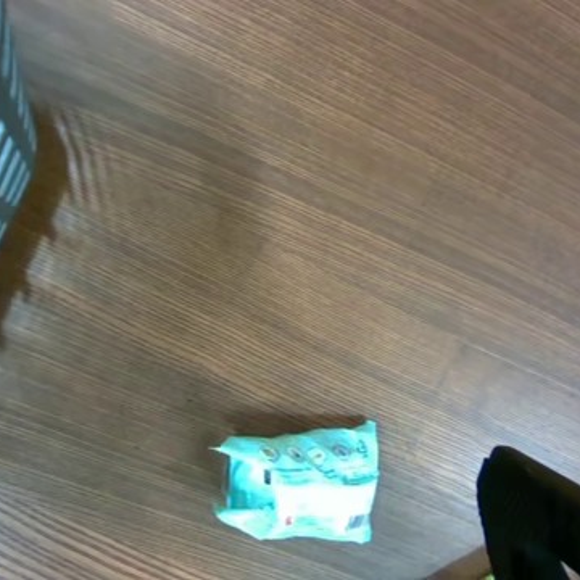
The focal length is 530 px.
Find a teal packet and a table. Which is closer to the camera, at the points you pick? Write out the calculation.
Teal packet: pixel (297, 480), depth ≈ 31.3 cm
Table: pixel (382, 210), depth ≈ 36.1 cm
Depths: 31.3 < 36.1
Answer: teal packet
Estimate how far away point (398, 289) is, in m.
0.365
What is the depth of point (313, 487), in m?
0.316
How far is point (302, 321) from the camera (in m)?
0.355
